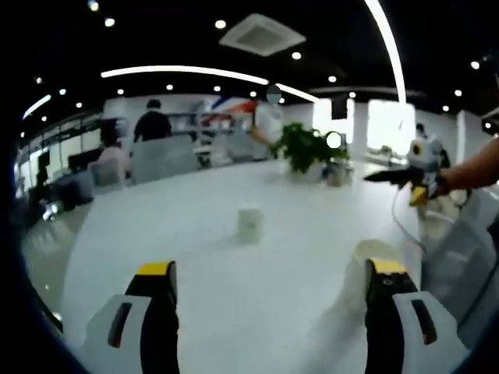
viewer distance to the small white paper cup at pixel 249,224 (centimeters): 35.2
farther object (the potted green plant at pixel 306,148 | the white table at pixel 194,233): potted green plant
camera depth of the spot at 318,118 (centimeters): 565.0
